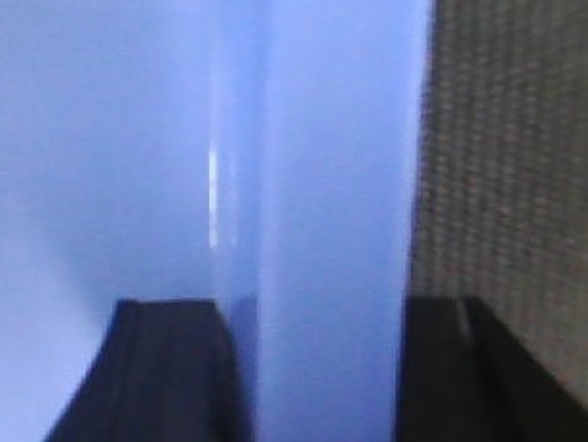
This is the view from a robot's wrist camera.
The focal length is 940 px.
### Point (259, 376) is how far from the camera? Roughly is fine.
9 cm.

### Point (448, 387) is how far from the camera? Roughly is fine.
9 cm.

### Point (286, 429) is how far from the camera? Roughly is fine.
9 cm.

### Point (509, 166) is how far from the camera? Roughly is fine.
14 cm.

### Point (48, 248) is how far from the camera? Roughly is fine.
12 cm.

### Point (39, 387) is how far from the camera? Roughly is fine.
13 cm.

